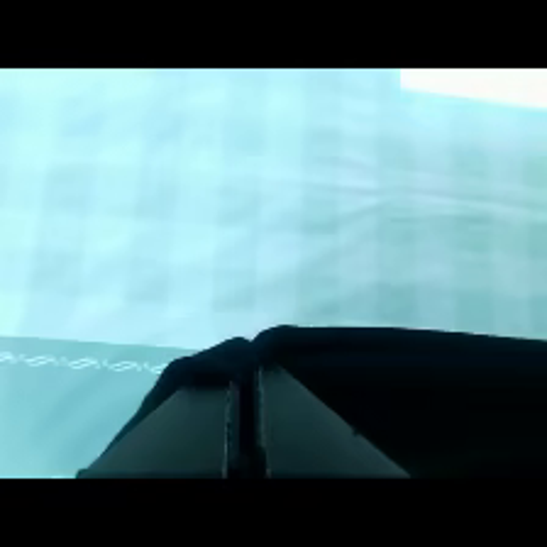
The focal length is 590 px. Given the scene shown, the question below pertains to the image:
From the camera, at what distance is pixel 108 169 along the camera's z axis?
0.492 meters

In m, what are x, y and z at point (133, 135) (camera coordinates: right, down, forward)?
(-0.104, -0.126, 0.502)

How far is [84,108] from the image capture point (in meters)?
0.504

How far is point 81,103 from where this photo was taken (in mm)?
505

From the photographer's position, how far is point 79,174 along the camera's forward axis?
0.489 metres

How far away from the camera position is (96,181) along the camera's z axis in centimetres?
48.9

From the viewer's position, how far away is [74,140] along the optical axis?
49.6 centimetres

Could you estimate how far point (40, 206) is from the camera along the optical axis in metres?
0.479

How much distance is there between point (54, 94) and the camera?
50.5 centimetres

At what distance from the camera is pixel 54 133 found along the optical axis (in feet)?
1.626

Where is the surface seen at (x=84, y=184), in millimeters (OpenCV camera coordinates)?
(-142, -82, 487)

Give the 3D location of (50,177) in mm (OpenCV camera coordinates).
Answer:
(-170, -88, 486)
